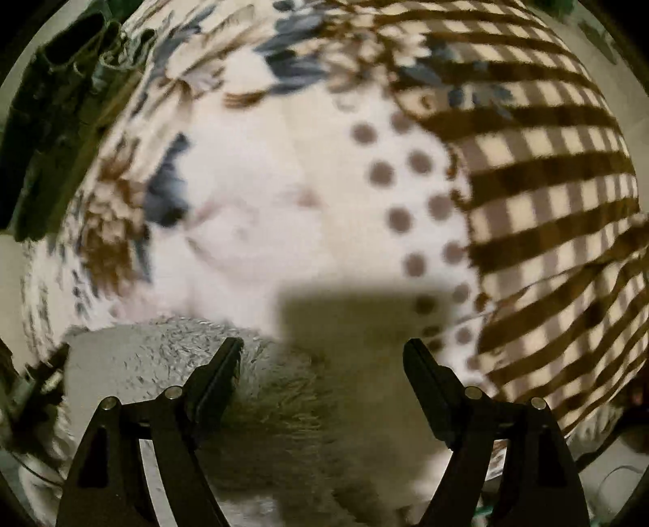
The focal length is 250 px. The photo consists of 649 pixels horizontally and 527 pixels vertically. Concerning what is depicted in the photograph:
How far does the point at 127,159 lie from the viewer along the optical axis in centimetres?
11.8

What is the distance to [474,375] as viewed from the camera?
0.356 feet

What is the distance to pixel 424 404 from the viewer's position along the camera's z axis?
80 millimetres

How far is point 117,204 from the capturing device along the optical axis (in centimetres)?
12.1

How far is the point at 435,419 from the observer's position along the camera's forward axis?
7.0cm

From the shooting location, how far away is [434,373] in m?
0.081

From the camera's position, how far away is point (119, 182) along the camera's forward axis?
0.120m
